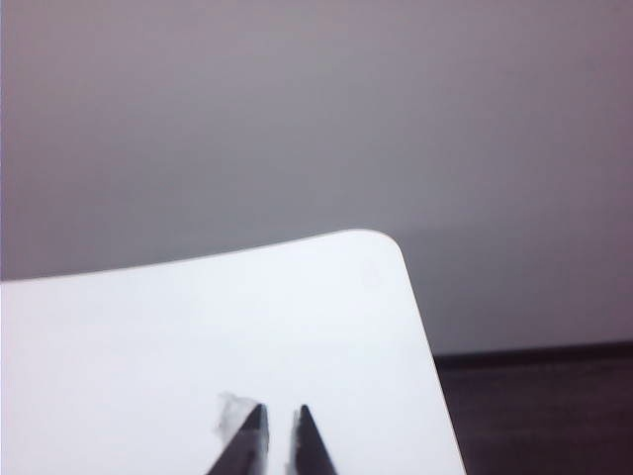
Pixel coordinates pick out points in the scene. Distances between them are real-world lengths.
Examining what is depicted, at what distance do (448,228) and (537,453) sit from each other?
1.745 feet

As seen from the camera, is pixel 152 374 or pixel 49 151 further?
pixel 49 151

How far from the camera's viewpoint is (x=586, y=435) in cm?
98.3

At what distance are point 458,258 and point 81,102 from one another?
742mm

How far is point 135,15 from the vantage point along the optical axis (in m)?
0.648

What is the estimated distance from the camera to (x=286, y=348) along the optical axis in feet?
1.227

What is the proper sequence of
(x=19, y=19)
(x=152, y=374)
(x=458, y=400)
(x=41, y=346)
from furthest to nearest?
(x=458, y=400) → (x=19, y=19) → (x=41, y=346) → (x=152, y=374)

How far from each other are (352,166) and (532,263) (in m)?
0.448

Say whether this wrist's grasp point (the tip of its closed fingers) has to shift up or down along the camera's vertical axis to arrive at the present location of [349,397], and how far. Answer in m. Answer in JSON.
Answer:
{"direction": "down", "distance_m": 0.081}

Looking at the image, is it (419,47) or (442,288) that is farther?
(442,288)

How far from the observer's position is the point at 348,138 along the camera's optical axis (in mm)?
762

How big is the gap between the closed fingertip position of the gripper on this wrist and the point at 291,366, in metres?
0.272

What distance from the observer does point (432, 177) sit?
811 mm

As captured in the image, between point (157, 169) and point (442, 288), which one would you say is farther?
point (442, 288)

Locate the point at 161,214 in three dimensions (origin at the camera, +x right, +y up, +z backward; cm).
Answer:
(-30.2, 4.1, -84.9)

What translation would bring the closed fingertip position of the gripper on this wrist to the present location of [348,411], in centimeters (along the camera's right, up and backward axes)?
(2.8, -8.7, -22.6)

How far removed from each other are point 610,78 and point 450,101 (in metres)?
0.250

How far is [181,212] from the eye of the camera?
0.847 meters

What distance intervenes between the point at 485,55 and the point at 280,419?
2.002ft

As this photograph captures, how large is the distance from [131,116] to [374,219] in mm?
460

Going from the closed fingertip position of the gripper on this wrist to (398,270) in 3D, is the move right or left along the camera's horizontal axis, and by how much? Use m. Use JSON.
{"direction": "right", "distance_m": 0.083}

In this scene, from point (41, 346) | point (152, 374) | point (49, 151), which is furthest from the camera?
point (49, 151)

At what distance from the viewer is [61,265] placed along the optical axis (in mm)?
921

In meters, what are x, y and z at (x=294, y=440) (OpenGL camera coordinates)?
(-0.019, -0.139, -0.308)

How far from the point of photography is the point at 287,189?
0.820 meters

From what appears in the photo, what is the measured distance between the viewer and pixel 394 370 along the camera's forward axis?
1.131 feet

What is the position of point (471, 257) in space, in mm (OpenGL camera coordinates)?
(306, -45, -924)
